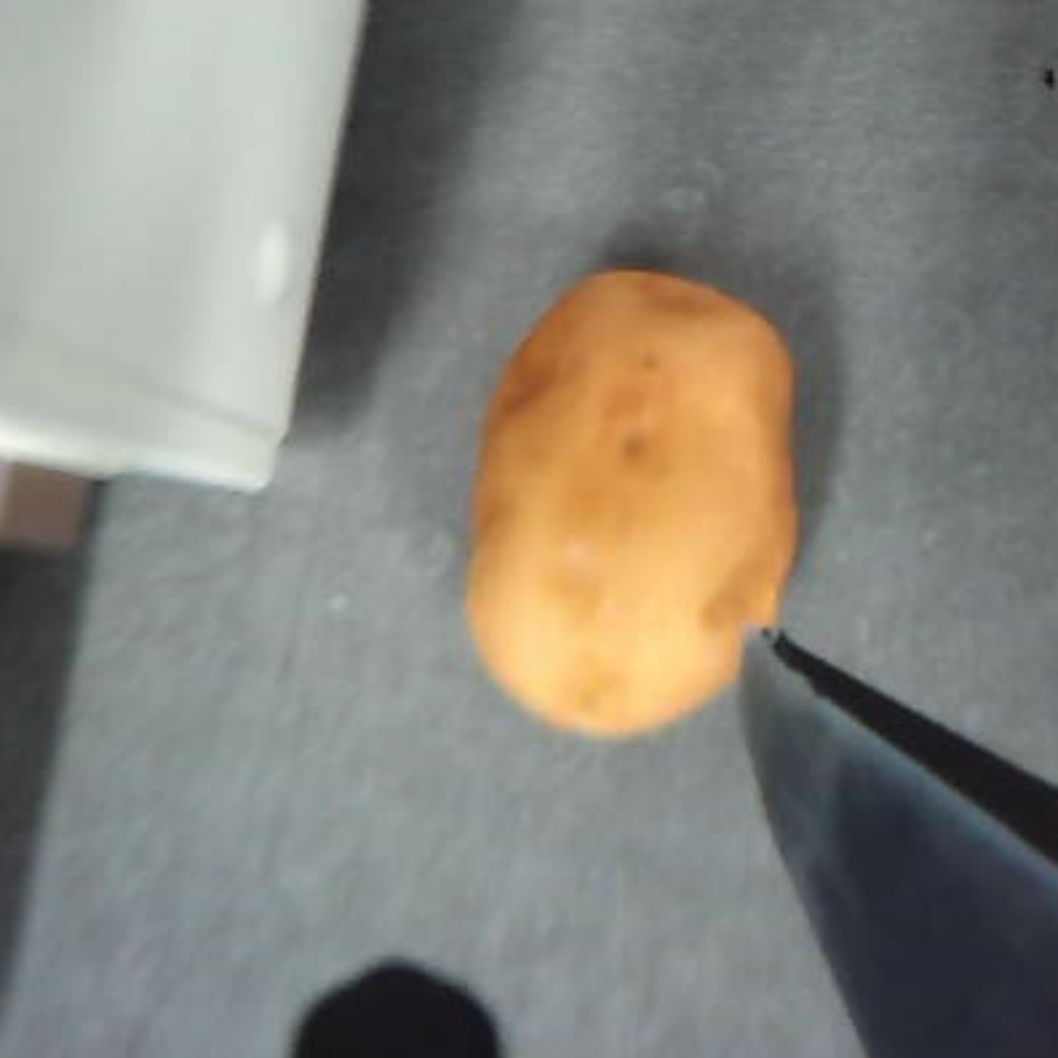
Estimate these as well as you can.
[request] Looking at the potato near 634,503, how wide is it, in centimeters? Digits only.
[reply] 6.3
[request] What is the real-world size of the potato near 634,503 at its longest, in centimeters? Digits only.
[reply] 9.1
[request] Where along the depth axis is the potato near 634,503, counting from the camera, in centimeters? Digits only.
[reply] 22.6
